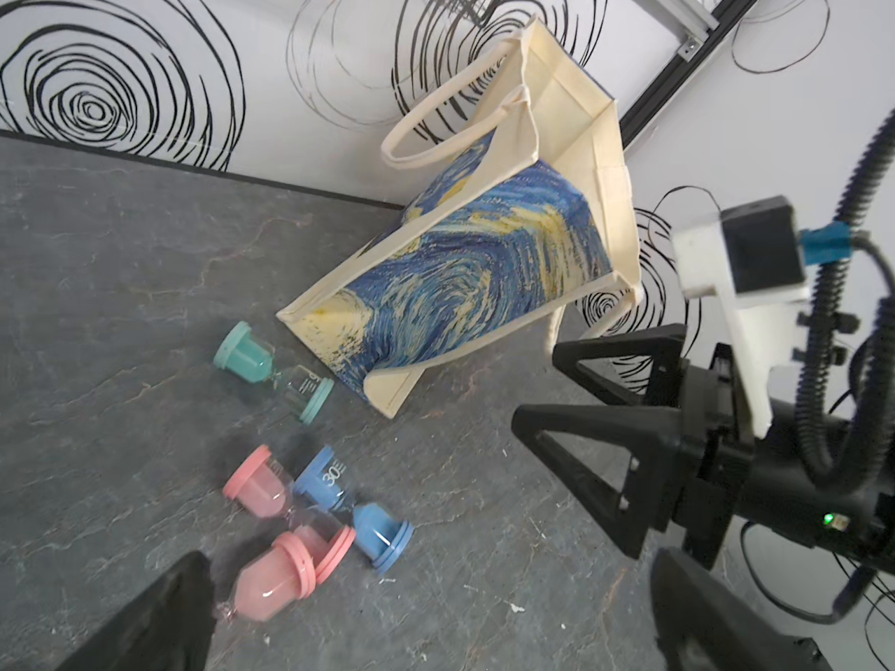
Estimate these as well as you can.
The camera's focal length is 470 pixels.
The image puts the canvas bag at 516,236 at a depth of 39.9 cm.
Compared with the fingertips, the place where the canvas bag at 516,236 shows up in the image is higher.
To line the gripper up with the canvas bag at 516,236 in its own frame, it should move 7.3 cm to the right and 4.8 cm down.
